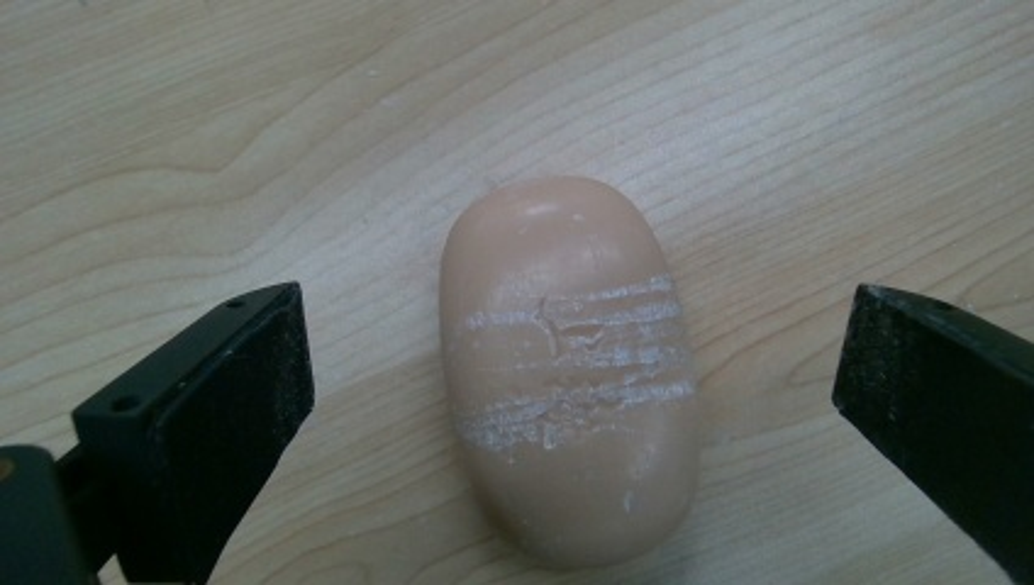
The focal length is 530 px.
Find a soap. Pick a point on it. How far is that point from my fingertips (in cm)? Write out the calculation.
Where the fingertips would meet: at (564, 302), depth ~ 11.2 cm
Soap: at (566, 391), depth ~ 11.5 cm
Ahead = object depth - fingertip depth = 11.5 - 11.2 = 0.3 cm
Right of the fingertips ~ 0.1 cm
Down from the fingertips ~ 1.9 cm
Straight-line distance = sqrt(ahead**2 + right**2 + down**2) = sqrt(0.3**2 + 0.1**2 + 1.9**2) = 1.9 cm
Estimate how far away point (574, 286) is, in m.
0.119
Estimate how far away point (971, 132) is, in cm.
14.4
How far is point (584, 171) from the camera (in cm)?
14.8
